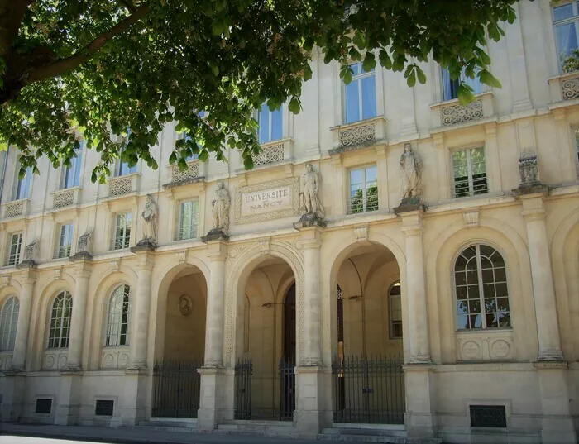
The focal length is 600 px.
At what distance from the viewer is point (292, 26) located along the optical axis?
1138 cm

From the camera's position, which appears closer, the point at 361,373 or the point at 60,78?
the point at 60,78

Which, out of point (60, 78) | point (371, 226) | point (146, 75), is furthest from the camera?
point (371, 226)

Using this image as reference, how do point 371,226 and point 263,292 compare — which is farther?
point 263,292

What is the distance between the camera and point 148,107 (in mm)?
12461

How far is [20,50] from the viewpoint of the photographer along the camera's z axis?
10.5 meters

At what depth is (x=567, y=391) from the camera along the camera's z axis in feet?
47.8

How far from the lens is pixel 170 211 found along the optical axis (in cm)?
2275

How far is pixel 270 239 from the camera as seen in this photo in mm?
20031

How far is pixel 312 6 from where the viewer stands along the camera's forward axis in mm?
10875

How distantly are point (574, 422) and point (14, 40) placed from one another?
1441cm

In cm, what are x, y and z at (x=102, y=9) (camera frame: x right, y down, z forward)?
(-396, -451, 1272)

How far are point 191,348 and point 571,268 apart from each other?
618 inches

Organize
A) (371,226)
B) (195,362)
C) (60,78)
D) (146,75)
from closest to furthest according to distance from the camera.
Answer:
(146,75) → (60,78) → (371,226) → (195,362)

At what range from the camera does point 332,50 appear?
993cm

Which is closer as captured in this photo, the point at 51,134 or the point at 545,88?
the point at 51,134

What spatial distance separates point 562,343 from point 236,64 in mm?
10543

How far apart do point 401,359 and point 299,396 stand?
15.5ft

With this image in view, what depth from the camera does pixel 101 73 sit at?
13.0 meters

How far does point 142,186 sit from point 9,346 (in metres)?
9.50

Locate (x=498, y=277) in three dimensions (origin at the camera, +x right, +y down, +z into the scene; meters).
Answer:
(5.79, 1.54, 16.61)

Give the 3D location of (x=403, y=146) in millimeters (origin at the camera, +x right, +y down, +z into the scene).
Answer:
(3522, -2331, 18562)

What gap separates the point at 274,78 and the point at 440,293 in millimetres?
8610
